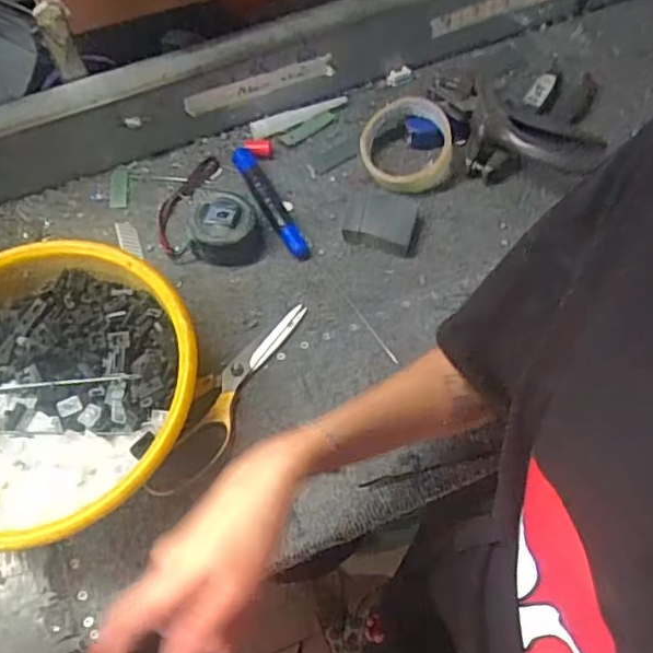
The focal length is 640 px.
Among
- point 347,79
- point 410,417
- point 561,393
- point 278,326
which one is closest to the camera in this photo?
point 561,393

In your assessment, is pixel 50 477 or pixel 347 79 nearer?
pixel 50 477

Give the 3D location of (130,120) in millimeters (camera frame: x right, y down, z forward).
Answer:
(-186, -195, 614)

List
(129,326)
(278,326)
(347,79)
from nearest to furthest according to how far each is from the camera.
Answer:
(129,326) < (278,326) < (347,79)

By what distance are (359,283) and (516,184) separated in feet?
0.62

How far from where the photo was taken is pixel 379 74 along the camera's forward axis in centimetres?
69.3

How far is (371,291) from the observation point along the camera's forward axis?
0.59 m

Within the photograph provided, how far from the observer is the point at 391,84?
0.70 meters

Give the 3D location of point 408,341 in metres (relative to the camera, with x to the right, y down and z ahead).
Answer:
(0.072, 0.014, 0.562)

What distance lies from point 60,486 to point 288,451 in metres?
0.18

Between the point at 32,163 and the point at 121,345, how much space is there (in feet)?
0.77

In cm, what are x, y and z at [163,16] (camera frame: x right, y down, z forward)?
(-16.3, -30.9, 64.7)

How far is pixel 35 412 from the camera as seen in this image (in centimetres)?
46.9

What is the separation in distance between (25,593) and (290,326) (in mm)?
292

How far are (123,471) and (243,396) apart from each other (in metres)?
0.12

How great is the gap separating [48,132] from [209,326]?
231 millimetres

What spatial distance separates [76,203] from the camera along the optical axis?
0.63m

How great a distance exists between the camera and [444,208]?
0.63 m

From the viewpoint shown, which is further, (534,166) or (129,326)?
(534,166)

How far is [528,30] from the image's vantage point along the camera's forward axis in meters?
0.72

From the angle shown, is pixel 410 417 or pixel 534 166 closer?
pixel 410 417

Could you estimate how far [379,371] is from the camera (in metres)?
0.55

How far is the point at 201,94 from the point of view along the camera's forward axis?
627 millimetres
